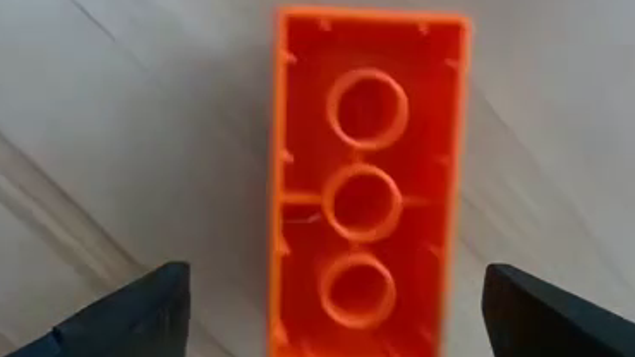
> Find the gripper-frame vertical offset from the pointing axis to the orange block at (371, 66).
4.4 centimeters up
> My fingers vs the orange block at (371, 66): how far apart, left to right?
0.2 centimeters right
